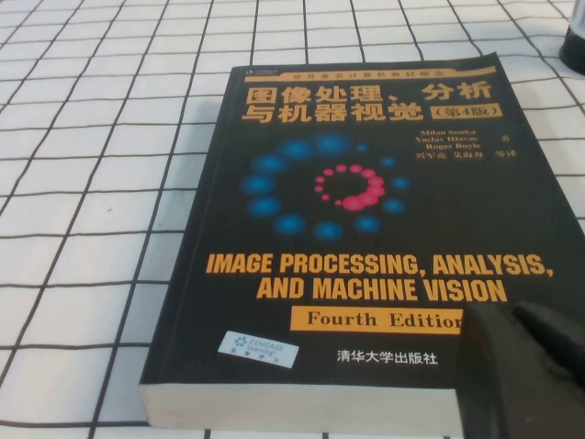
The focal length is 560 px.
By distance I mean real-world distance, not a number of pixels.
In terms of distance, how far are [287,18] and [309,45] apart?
6.4 cm

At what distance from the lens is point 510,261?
0.251m

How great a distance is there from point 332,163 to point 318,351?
0.435 ft

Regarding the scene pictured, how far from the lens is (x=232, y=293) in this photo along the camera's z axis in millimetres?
251

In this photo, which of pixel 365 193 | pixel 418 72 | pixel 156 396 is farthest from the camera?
pixel 418 72

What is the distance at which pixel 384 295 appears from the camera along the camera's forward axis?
24.1 cm

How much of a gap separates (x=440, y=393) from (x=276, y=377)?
6.2 centimetres

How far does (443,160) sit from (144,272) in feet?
0.587

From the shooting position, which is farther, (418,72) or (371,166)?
(418,72)

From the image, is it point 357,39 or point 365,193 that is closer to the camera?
point 365,193

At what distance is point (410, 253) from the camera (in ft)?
0.855

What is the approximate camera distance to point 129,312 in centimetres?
29.2

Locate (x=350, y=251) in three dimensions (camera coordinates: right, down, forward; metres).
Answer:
(0.028, 0.015, 0.265)

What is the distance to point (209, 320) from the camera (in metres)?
0.240

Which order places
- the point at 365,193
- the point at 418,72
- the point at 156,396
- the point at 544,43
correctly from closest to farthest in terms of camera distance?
the point at 156,396
the point at 365,193
the point at 418,72
the point at 544,43

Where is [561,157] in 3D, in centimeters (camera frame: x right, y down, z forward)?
(17.1, -3.9, 35.8)

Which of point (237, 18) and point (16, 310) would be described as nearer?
point (16, 310)

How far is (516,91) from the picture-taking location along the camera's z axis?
0.427 meters

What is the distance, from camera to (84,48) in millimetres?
547

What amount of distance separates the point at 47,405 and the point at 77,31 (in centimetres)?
44.1

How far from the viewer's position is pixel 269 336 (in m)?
0.231

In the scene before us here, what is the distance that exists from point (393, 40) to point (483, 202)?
0.268m

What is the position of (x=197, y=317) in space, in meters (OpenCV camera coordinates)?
(-0.041, 0.042, 0.242)
